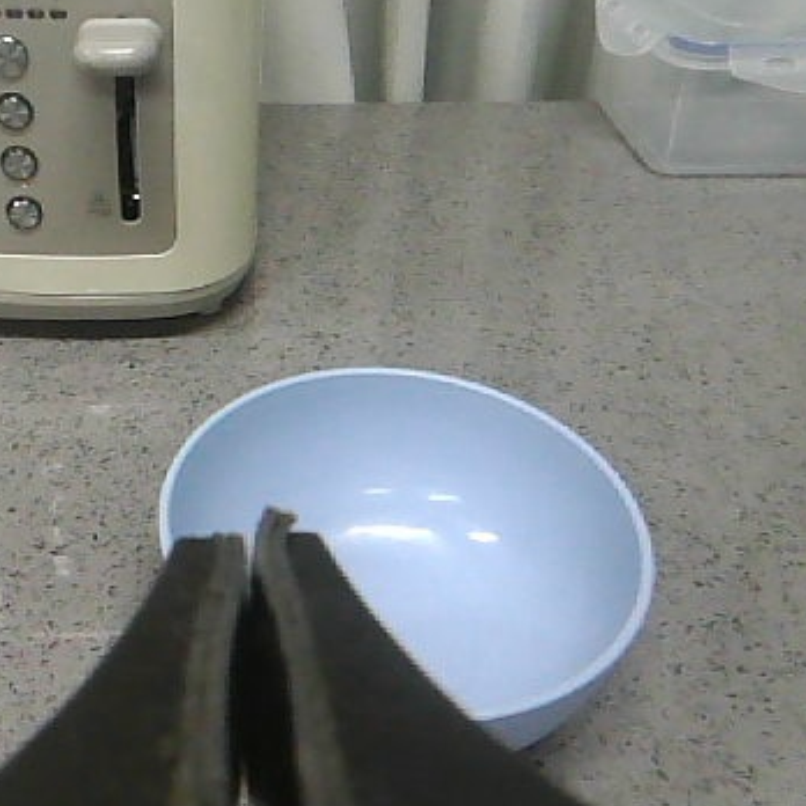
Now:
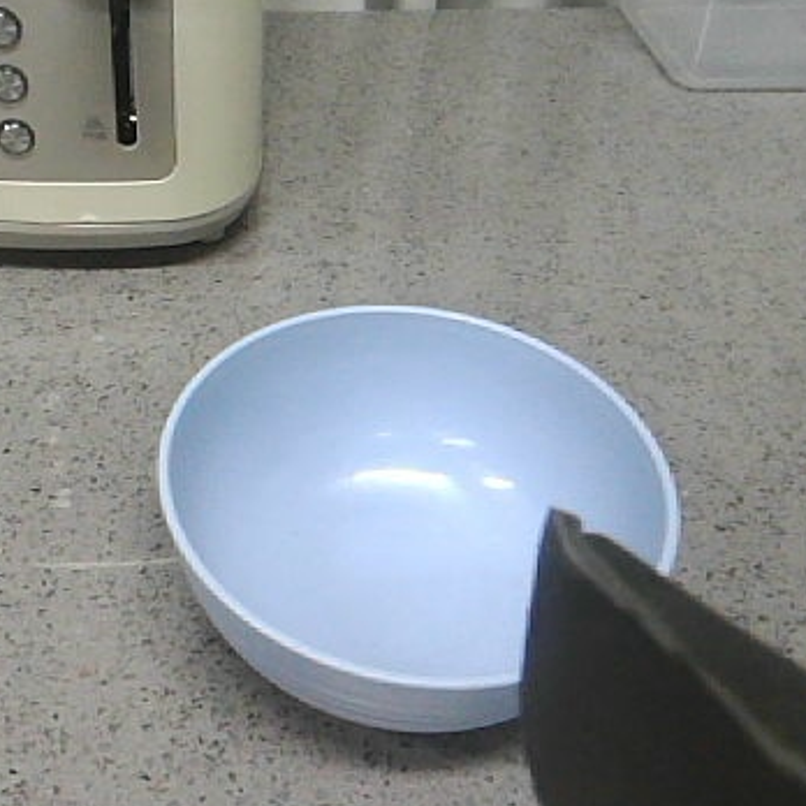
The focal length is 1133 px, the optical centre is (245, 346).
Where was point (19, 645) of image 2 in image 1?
[22, 693]
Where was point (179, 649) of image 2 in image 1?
hidden
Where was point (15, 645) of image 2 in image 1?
[18, 693]
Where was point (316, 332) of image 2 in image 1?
[308, 393]
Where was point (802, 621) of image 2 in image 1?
[778, 672]
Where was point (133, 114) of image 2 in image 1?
[136, 193]
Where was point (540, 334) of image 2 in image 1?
[524, 402]
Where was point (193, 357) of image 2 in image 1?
[191, 422]
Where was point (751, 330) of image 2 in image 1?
[726, 398]
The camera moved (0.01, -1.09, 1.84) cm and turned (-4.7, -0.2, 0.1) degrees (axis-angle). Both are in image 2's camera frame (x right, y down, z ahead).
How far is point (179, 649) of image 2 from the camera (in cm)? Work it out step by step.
In image 1: hidden, so can't triangulate
Depth ≈ 31.9 cm
